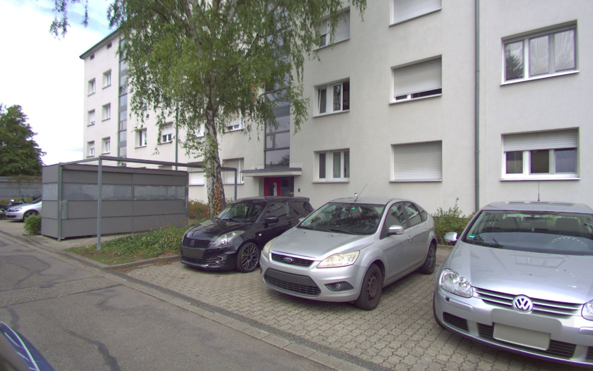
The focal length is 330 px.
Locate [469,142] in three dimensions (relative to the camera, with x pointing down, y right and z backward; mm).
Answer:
(-1297, 5374, -10370)

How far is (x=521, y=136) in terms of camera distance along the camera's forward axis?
32.2 feet

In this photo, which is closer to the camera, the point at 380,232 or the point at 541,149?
the point at 380,232

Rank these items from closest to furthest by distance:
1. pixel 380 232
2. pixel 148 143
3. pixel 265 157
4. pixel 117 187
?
pixel 380 232 → pixel 117 187 → pixel 265 157 → pixel 148 143

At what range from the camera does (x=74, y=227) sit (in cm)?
990

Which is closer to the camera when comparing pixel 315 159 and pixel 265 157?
pixel 315 159

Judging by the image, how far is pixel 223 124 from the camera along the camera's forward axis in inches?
531

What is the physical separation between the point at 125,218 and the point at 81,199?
1529 millimetres

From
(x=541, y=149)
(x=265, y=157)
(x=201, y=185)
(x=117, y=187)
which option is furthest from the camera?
(x=201, y=185)

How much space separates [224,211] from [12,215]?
1538cm

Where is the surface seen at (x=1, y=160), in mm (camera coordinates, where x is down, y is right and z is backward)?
(-1776, -21219, -22704)

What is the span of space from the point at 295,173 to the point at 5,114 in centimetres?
2476

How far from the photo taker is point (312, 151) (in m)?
14.0

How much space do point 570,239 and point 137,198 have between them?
11.6 metres

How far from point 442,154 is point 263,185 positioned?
836cm

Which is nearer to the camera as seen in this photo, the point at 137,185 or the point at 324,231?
the point at 324,231

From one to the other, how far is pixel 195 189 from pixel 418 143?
12807mm

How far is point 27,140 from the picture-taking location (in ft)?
79.1

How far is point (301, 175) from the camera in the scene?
14.3 metres

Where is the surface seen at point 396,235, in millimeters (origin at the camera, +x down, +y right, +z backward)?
(740, 1508, -5014)

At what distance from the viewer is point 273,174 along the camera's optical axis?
47.1 ft

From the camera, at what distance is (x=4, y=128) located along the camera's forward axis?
23.8 m

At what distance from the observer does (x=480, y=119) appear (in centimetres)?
1020
